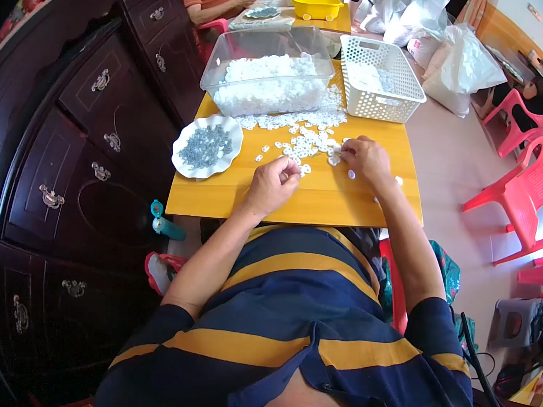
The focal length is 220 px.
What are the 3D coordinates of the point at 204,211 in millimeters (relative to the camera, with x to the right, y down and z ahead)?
(-148, 17, 469)

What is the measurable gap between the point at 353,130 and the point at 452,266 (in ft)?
1.943

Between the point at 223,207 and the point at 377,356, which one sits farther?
the point at 223,207

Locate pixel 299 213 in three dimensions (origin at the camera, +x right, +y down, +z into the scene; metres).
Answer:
(0.059, 0.021, 0.452)

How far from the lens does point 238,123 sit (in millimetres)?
533

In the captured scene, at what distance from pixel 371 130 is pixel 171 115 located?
81.3 centimetres

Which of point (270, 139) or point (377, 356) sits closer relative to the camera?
point (377, 356)

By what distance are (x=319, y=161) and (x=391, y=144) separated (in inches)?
7.96

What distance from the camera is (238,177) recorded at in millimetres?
488

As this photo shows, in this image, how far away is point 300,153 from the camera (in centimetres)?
49.2

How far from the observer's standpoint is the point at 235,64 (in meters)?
0.577

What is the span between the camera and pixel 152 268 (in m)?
0.731

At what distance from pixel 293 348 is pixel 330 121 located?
50.0 centimetres

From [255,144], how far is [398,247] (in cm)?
38.9

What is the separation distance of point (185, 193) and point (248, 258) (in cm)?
21.6

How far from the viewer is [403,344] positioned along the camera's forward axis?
0.648ft

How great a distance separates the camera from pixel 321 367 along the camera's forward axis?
0.166 m

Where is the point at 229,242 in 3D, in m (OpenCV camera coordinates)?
(-0.074, 0.067, 0.371)

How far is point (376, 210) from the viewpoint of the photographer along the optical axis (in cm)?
43.4

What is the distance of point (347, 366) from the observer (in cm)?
16.9

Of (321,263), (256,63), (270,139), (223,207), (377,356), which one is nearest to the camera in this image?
(377,356)

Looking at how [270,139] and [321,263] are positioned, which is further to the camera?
[270,139]

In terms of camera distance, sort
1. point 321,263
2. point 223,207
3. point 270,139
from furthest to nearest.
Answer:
1. point 270,139
2. point 223,207
3. point 321,263
